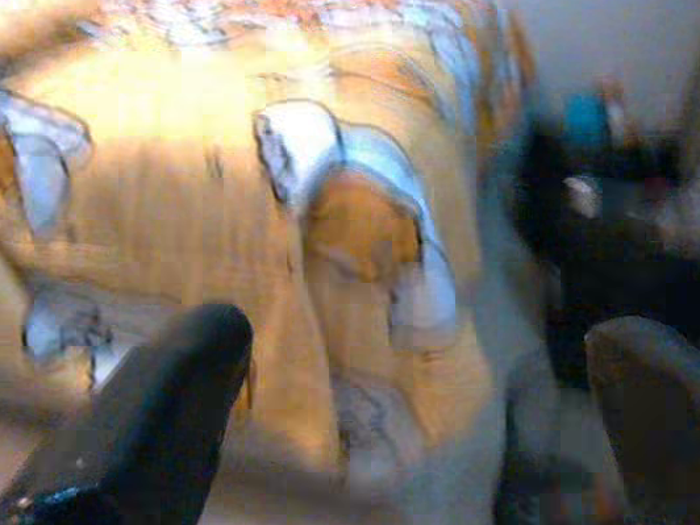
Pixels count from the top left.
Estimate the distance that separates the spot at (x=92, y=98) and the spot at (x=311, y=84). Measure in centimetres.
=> about 23.3 centimetres
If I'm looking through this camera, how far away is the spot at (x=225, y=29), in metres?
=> about 0.775 metres
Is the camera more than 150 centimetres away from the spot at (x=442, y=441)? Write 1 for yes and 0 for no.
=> 0
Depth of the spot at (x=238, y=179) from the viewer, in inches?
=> about 20.6 inches
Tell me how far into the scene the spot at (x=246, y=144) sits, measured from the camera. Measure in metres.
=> about 0.525 metres
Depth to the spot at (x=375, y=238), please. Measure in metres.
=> about 0.529 metres
